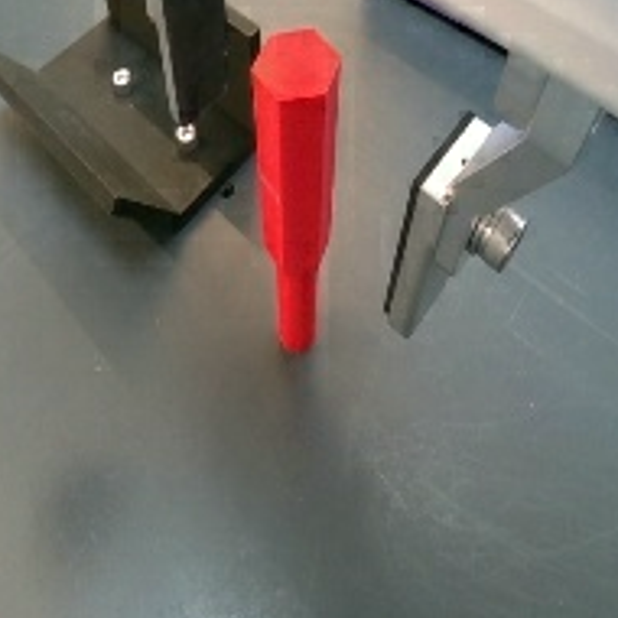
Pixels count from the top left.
### Estimate depth: the spot at pixel (330, 141).
(A) 27.4cm (B) 13.6cm
(B) 13.6cm

### Measure the straight-line distance from the spot at pixel (112, 307) to the spot at pixel (47, 346).
(A) 1.3cm (B) 13.7cm (C) 2.9cm (D) 6.3cm
(C) 2.9cm

### Which one is more in the foreground, the spot at pixel (115, 378) or the spot at pixel (378, 89)?
(A) the spot at pixel (115, 378) (B) the spot at pixel (378, 89)
(A) the spot at pixel (115, 378)

### Less than 10cm between the lens and the spot at pixel (336, 291)?
(A) Yes (B) No
(B) No

### Quick one: depth of the spot at pixel (203, 219)?
(A) 23.3cm (B) 14.3cm
(A) 23.3cm

### Distance between the spot at pixel (115, 378) and the spot at pixel (330, 141) please
(A) 11.8cm (B) 20.2cm
(A) 11.8cm

